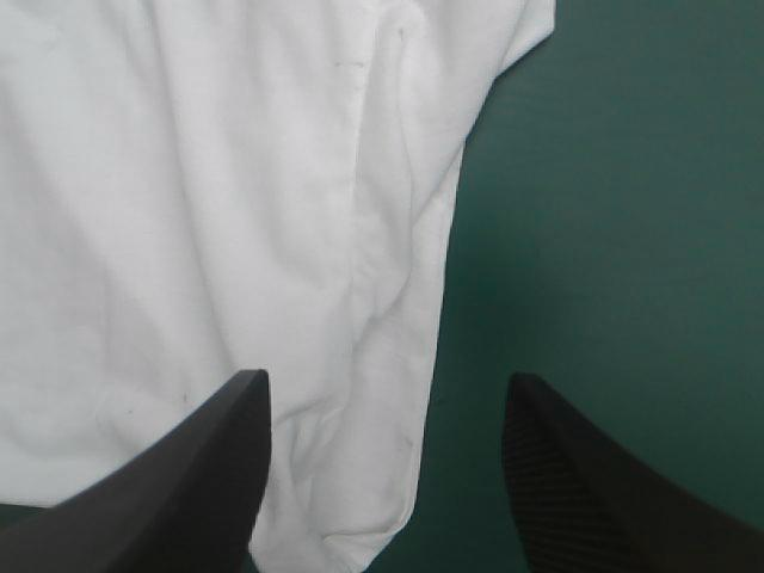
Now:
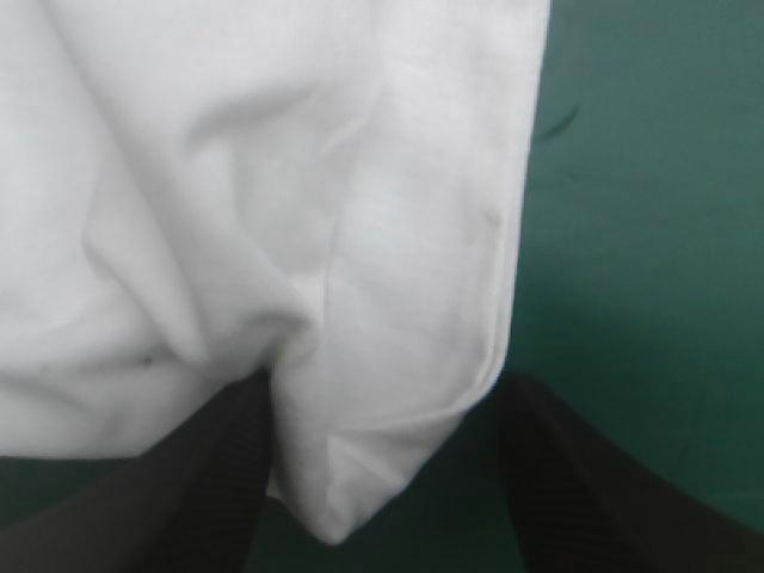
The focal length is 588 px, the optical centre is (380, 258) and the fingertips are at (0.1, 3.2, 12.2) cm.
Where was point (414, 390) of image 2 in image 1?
[370, 520]
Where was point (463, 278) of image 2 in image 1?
[395, 467]
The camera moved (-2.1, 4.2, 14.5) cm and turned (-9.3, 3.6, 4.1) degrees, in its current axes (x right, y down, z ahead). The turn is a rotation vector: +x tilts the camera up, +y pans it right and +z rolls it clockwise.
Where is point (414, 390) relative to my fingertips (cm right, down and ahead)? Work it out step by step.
Same point in image 1: (370, 520)
Lens distortion: small
With the camera's turn undone = (370, 520) rotated by (9.3, -3.6, -4.1) degrees = (349, 414)
Disparity in x = 349 − 414 = -65 px
Pixels from centre = 349 − 380 = -31 px
Depth = (focal length × move right − pixels from centre × move ahead) ÷ disparity = (588 × (-2.1) − (-31) × 14.5) ÷ (-65) = (-1234.8 − (-449.5)) ÷ (-65) = -785.3 ÷ (-65) = 12.1 cm
Right of the camera = (x − centre x) × depth ÷ focal length = (414 − 380) × 12.1 ÷ 588 = 0.7 cm
Down from the camera = (y − centre y) × depth ÷ focal length = (390 − 258) × 12.1 ÷ 588 = 2.7 cm
Offset = (right, down, depth) − fingertips = (0.7, 2.7, 12.1) − (0.1, 3.2, 12.2) = (0.6, -0.5, -0.1) cm
Between the fingers? yes
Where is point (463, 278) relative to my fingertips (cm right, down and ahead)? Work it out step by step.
Same point in image 1: (395, 467)
Lens distortion: small
With the camera's turn undone = (395, 467) rotated by (9.3, -3.6, -4.1) degrees = (369, 364)
Disparity in x = 369 − 463 = -94 px
Pixels from centre = 369 − 380 = -11 px
Depth = (focal length × move right − pixels from centre × move ahead) ÷ disparity = (588 × (-2.1) − (-11) × 14.5) ÷ (-94) = (-1234.8 − (-159.5)) ÷ (-94) = -1075.3 ÷ (-94) = 11.4 cm
Right of the camera = (x − centre x) × depth ÷ focal length = (463 − 380) × 11.4 ÷ 588 = 1.6 cm
Down from the camera = (y − centre y) × depth ÷ focal length = (278 − 258) × 11.4 ÷ 588 = 0.4 cm
Offset = (right, down, depth) − fingertips = (1.6, 0.4, 11.4) − (0.1, 3.2, 12.2) = (1.5, -2.8, -0.8) cm
Between the fingers? no
